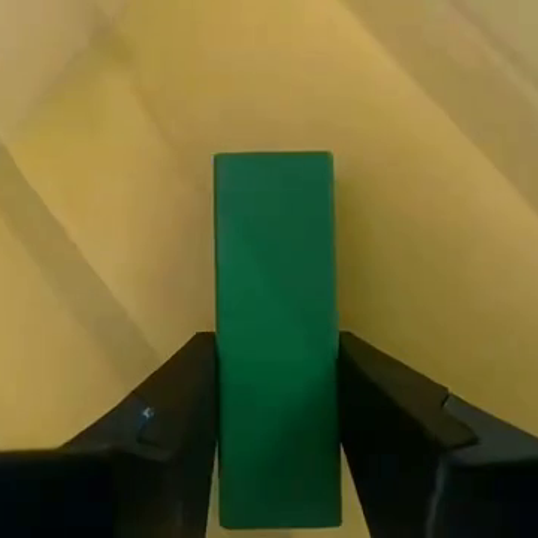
the green block at 274,336 sideways distance from gripper: 0.4 cm left
the green block at 274,336 up/down from approach axis (gripper frame): 1.0 cm up
